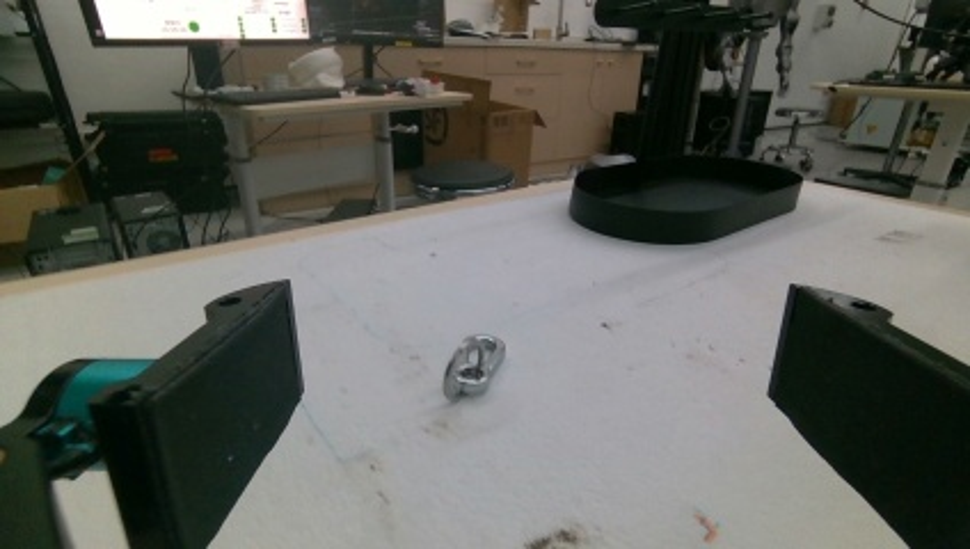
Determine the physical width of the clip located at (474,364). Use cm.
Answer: It's about 2.2cm across.
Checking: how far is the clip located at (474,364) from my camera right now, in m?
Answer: It's 0.251m away.
